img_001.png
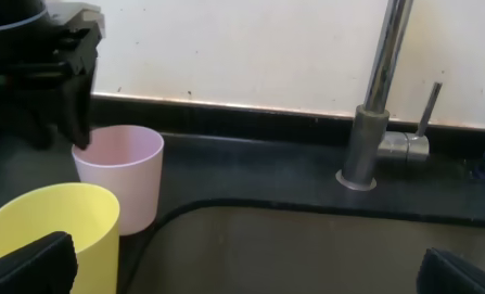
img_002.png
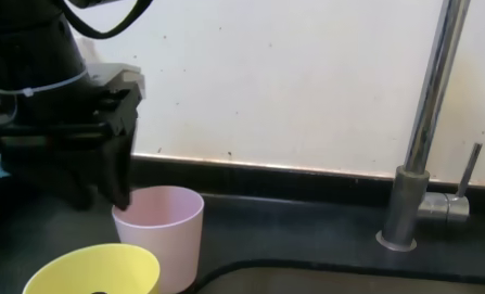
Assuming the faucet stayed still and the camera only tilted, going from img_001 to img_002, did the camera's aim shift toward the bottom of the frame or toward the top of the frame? toward the top of the frame
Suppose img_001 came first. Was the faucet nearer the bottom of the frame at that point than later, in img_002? no
